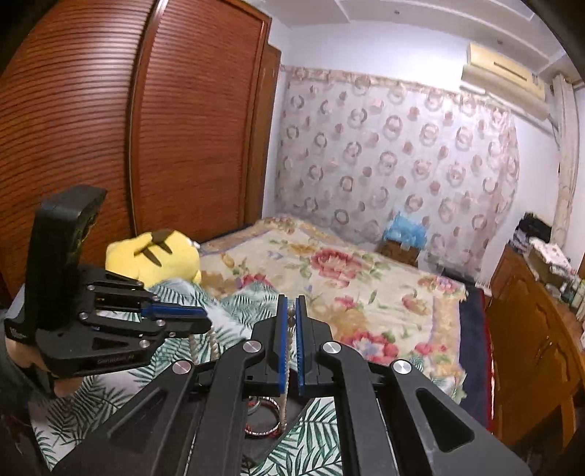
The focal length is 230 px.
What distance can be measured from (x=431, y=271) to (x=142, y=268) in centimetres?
210.8

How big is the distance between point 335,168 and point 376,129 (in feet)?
1.75

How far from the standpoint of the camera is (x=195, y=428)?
4.4 cm

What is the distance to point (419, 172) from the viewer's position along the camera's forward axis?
1602 mm

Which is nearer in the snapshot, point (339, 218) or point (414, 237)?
point (414, 237)

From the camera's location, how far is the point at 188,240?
2.479 ft

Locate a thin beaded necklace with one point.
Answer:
(290, 341)

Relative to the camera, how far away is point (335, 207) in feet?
6.86

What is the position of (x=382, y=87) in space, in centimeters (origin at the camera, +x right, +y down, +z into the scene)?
(78.4, -137.7, 146.9)

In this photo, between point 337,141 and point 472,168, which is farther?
point 337,141

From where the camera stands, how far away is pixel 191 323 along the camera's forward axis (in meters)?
0.17

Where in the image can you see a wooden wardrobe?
[110, 110]

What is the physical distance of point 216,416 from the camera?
0.150ft

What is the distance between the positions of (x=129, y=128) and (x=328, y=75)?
5.975 ft

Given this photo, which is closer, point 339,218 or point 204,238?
point 204,238

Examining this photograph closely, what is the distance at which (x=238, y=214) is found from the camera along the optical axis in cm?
138.6

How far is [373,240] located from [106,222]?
2.02 metres

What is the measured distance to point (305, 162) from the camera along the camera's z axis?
2.08 meters

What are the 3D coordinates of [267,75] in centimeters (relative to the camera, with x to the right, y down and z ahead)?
(-22.2, -158.8, 163.5)
